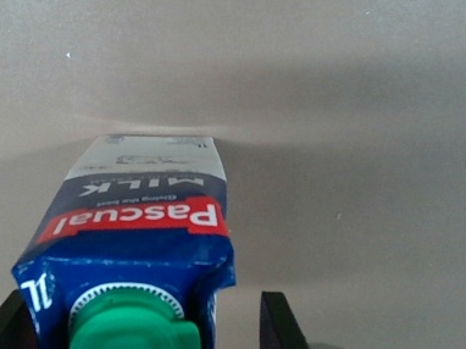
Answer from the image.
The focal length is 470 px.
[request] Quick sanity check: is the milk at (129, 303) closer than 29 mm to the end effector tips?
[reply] No
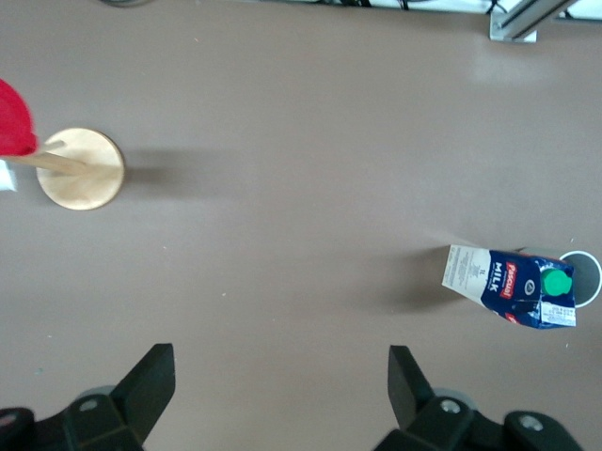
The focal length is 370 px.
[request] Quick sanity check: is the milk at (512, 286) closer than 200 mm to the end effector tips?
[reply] No
